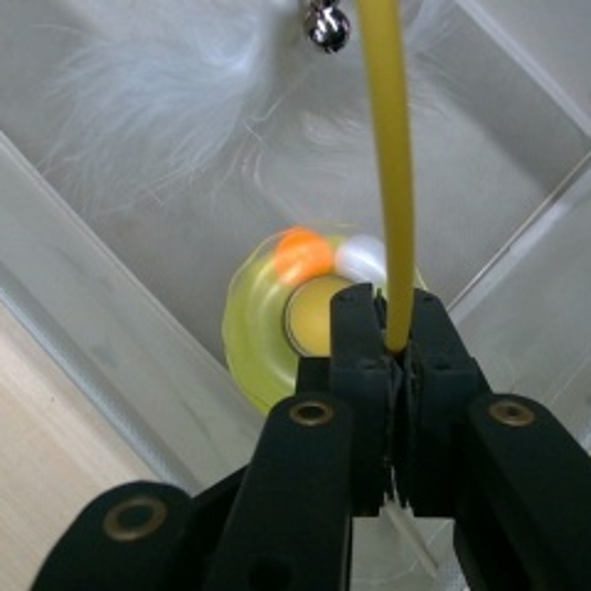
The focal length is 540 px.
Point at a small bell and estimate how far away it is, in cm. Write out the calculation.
Position in the image: (326, 25)
Endpoints: (304, 27), (348, 27)
Size in pixels = 348 - 304 = 44 px
Real size ≈ 2.8 cm
Distance from the camera = focal length * real size / size in pixels = 540 * 2.8 / 44 = 34.4 cm
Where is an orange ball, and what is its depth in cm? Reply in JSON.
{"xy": [304, 252], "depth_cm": 17.7}
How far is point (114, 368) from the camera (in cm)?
16.1
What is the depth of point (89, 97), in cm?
32.7
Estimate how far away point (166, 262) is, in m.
0.323
